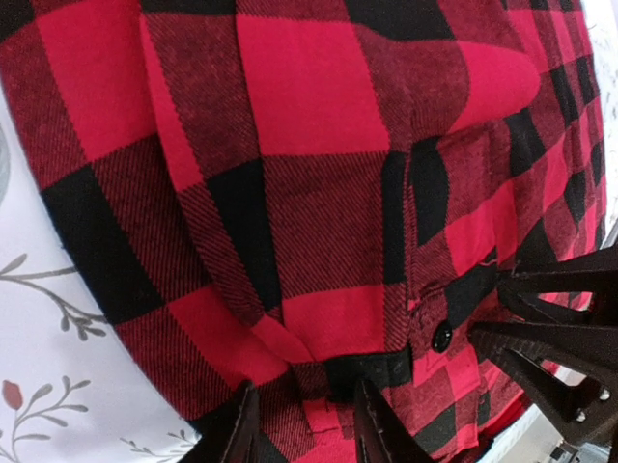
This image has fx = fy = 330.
Could you estimate how far the shirt at column 309, row 223 is from the camera?
a) 3 inches b) 2 inches c) 5 inches
a
hey which is further back, the black button at column 440, row 337 or the spot at column 40, row 276
a) the spot at column 40, row 276 b) the black button at column 440, row 337
b
If I'm looking through this camera, how far away is the spot at column 384, row 194?
a) 10 inches b) 3 inches c) 18 inches d) 6 inches
b
Which is the closer of the two, the spot at column 331, row 450 or the spot at column 224, row 326?
a) the spot at column 331, row 450 b) the spot at column 224, row 326
b
